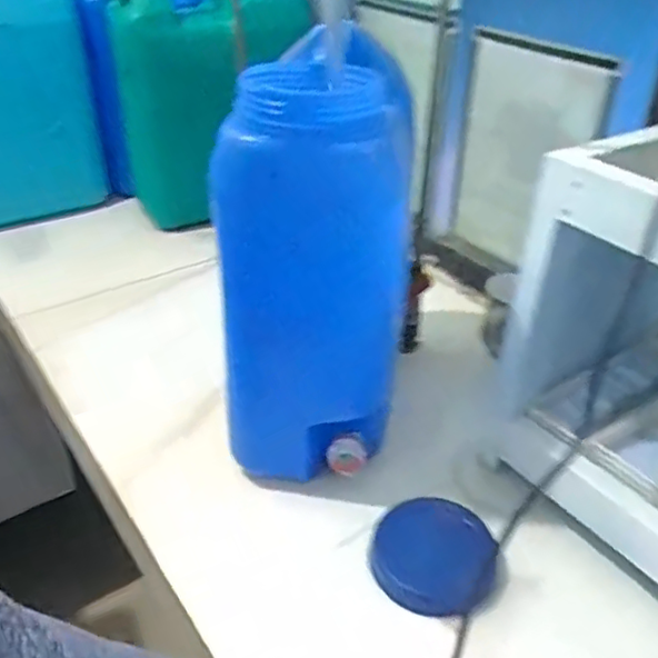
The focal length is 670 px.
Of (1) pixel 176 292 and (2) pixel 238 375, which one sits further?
(1) pixel 176 292

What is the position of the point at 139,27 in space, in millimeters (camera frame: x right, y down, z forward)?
(-306, -488, 1098)

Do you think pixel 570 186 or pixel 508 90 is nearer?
pixel 570 186

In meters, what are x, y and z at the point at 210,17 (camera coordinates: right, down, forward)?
(-0.193, -0.510, 1.108)

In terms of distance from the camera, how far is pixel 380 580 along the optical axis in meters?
0.63

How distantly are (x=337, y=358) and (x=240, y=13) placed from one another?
69.2cm

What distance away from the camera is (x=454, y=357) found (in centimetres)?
89.8

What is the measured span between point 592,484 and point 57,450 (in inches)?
34.89

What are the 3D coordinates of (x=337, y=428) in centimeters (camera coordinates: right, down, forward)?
(0.9, 10.1, 68.4)

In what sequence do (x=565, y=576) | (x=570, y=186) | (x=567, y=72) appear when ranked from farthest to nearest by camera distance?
(x=567, y=72)
(x=565, y=576)
(x=570, y=186)

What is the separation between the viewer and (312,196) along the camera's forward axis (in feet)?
1.84

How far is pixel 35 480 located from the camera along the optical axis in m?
1.14

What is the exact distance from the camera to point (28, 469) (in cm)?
112.6

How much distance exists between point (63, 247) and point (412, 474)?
2.235ft

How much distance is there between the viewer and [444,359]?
902mm

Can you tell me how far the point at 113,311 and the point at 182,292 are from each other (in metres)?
0.11

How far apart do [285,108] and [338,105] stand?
0.136ft

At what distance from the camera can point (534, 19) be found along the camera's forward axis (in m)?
1.44

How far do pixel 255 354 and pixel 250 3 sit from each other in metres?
0.69

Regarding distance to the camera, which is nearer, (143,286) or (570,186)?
(570,186)

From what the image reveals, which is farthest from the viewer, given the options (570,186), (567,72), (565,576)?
(567,72)

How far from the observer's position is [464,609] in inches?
23.78

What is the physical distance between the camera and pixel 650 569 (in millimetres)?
562
